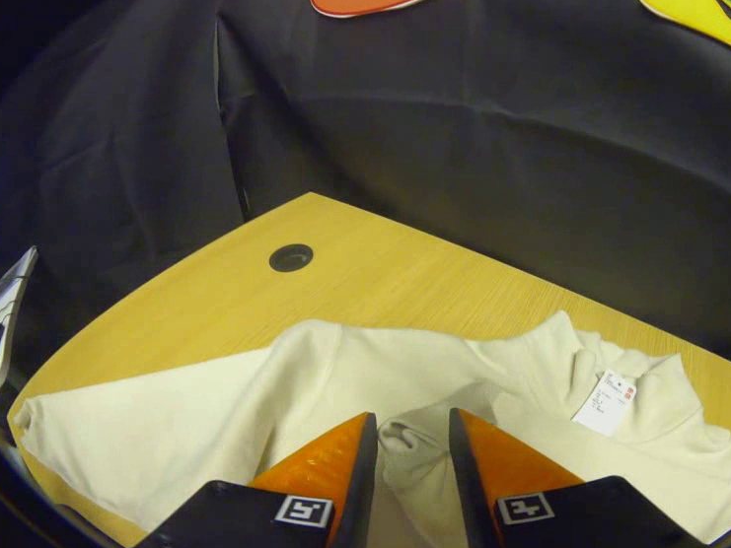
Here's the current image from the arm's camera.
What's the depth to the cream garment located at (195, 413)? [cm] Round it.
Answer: Close to 22 cm.
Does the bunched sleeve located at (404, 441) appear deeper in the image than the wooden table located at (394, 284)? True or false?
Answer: False.
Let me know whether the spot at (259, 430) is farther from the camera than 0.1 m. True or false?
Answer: True.
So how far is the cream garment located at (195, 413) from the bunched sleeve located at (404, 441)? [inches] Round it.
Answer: My estimate is 7 in.
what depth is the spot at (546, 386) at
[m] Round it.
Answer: Roughly 0.19 m from the viewpoint.
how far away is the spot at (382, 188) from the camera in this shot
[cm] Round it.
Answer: The camera is 40 cm from the spot at (382, 188).
